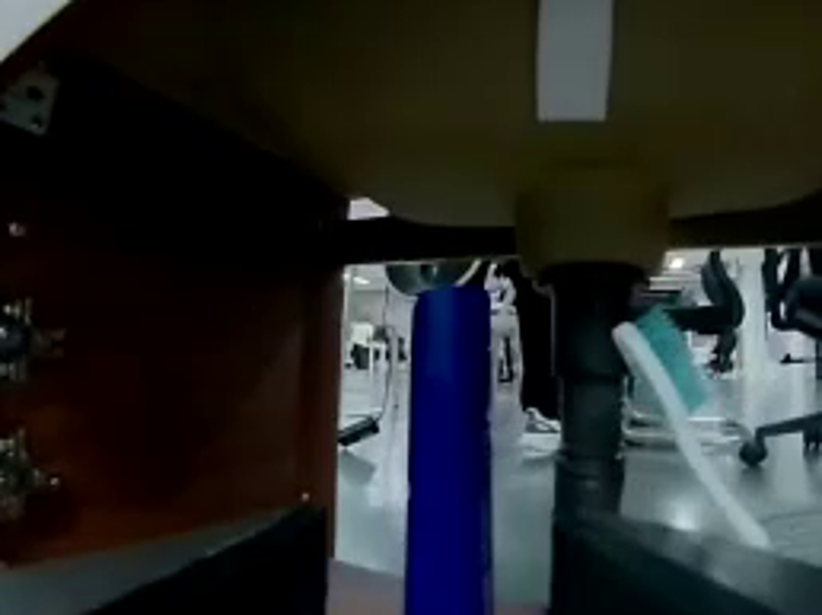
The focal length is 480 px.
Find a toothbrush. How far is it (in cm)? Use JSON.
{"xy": [677, 409], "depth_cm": 12.3}
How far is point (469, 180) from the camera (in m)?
0.24
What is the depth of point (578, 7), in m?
0.15
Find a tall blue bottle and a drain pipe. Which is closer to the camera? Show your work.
Tall blue bottle: at (447, 524), depth ≈ 14.2 cm
Drain pipe: at (591, 396), depth ≈ 21.6 cm
Depths: 14.2 < 21.6
Answer: tall blue bottle
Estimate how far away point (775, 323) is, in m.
1.11
